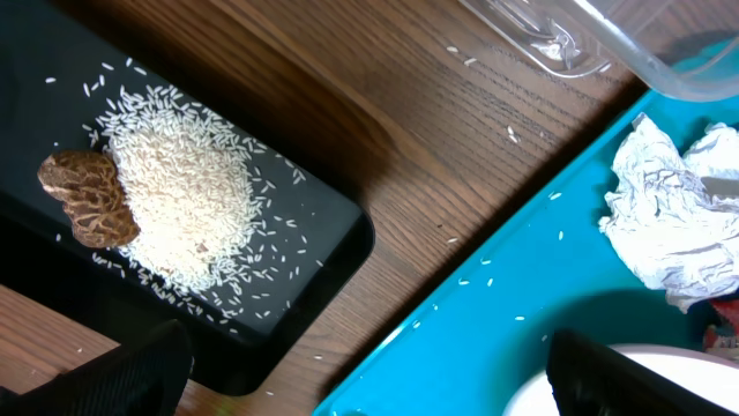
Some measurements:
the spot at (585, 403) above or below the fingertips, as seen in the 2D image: below
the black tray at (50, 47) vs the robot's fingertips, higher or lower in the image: higher
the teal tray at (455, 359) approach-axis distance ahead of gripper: 13.9 centimeters
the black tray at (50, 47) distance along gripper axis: 16.2 centimeters
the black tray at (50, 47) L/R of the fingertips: left
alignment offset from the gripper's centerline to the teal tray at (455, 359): right by 6.7 centimeters, down by 16.1 centimeters
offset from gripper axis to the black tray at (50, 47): left by 18.4 centimeters, up by 6.1 centimeters
